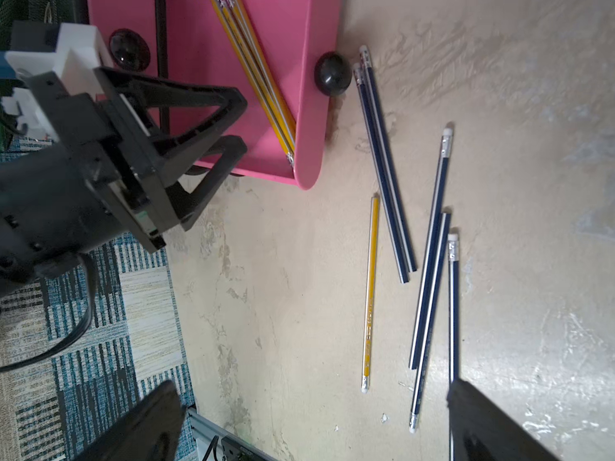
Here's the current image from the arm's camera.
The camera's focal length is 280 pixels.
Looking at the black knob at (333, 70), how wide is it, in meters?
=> 0.030 m, roughly.
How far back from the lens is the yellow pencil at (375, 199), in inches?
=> About 10.3 in.
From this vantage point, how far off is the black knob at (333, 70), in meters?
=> The depth is 0.221 m.
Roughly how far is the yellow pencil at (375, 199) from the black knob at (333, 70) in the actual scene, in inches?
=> I get 4.2 in.
